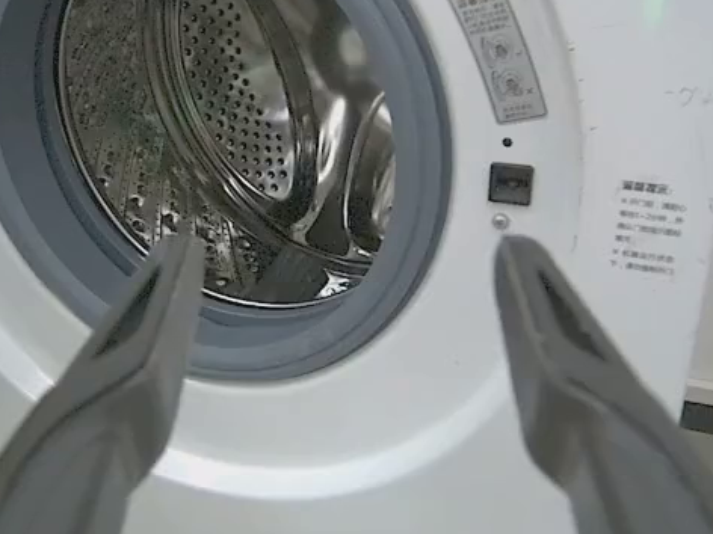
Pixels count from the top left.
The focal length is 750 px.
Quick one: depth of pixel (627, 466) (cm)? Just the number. 7.4
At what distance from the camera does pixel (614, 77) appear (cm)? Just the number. 33.2
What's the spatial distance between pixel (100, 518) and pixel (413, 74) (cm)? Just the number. 33.4
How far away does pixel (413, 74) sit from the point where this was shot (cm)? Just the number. 38.0
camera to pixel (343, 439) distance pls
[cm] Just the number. 49.7
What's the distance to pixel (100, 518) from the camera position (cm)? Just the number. 7.6
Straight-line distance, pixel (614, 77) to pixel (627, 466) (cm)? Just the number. 29.2
